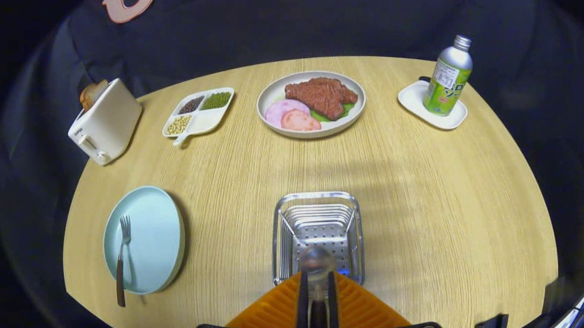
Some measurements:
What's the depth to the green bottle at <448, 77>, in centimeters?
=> Approx. 25.9 centimeters.
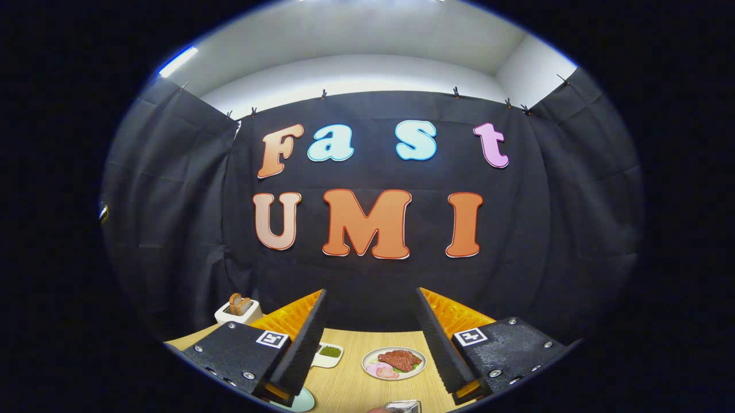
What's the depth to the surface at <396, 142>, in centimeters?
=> Approx. 75.6 centimeters.
